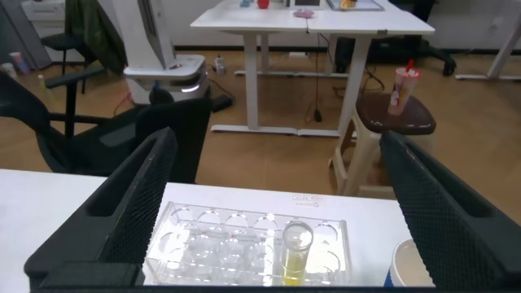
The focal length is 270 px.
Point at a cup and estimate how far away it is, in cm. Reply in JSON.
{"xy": [405, 80], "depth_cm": 98.9}
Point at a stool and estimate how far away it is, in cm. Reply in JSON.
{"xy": [413, 124], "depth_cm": 104.1}
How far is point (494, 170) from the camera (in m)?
1.491
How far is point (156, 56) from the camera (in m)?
1.902
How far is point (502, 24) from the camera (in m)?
2.681
